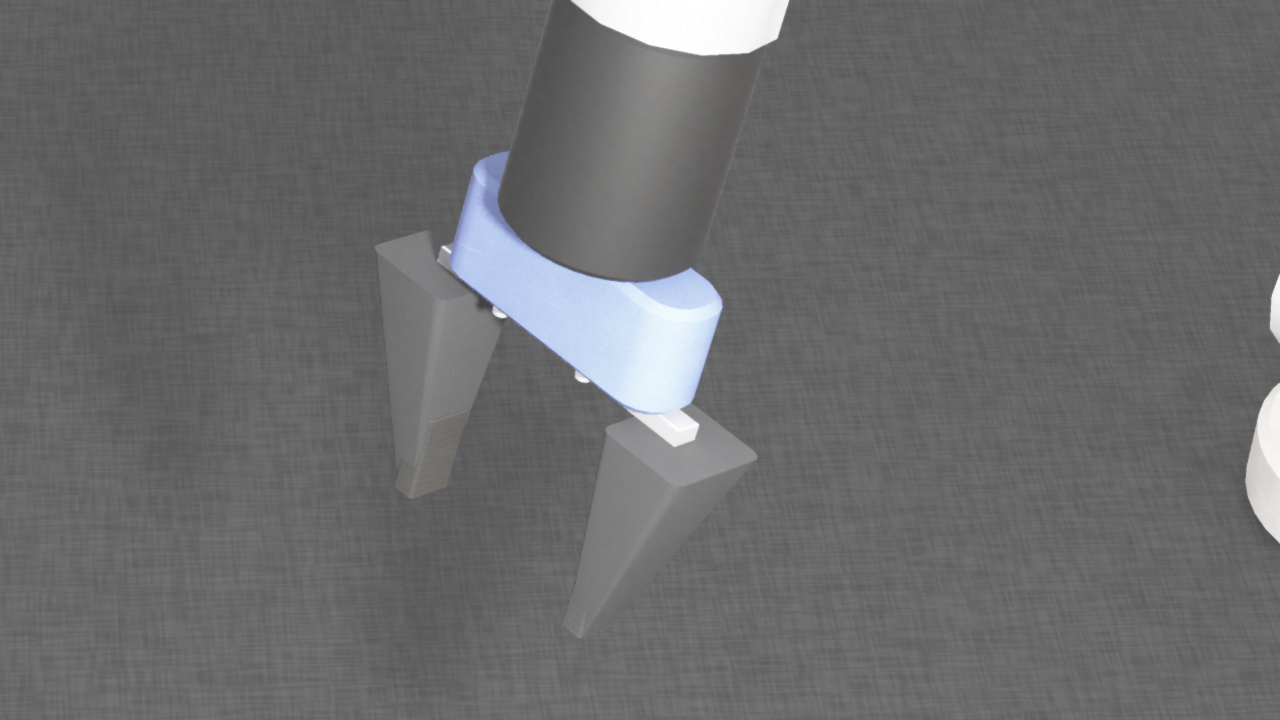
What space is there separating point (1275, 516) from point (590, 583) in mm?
539

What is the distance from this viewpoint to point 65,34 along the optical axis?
6.198ft

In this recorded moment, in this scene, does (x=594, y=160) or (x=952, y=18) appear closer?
(x=594, y=160)

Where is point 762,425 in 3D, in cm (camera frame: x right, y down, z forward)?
(4.9, 2.6, 172.6)

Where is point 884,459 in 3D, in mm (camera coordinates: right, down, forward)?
(96, 39, 1716)

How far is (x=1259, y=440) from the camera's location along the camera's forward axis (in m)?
1.696

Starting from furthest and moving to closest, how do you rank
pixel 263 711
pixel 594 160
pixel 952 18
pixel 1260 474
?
pixel 952 18 > pixel 1260 474 > pixel 263 711 > pixel 594 160

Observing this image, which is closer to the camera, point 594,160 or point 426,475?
point 594,160

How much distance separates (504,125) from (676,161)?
0.717 m

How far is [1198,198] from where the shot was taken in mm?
1868

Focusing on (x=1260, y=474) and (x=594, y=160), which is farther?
(x=1260, y=474)

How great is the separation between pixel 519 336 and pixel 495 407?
4.6 centimetres

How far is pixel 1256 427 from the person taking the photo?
5.607 feet

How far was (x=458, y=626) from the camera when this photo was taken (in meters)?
1.621

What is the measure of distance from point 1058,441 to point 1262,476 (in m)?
0.087

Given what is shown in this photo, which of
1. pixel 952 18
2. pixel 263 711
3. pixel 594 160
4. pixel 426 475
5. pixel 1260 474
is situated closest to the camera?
pixel 594 160

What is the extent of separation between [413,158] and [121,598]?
0.985ft

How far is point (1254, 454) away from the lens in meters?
1.704

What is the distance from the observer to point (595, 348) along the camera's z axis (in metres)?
1.187

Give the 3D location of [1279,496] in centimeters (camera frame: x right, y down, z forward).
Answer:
(24.7, 5.3, 168.3)

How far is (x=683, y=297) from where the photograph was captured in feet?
3.859

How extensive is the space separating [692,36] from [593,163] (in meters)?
0.048

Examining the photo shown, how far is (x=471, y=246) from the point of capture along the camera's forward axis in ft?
3.978
